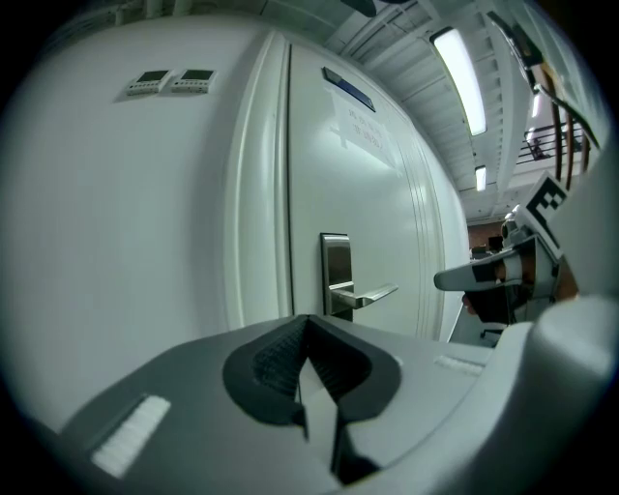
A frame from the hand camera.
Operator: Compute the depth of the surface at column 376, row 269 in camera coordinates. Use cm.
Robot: 34
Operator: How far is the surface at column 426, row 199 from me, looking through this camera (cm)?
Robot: 62
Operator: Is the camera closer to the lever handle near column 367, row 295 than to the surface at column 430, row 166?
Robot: yes
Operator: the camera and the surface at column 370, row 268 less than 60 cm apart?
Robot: yes
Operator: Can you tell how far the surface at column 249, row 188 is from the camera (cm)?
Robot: 19
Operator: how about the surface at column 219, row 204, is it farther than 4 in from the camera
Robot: yes
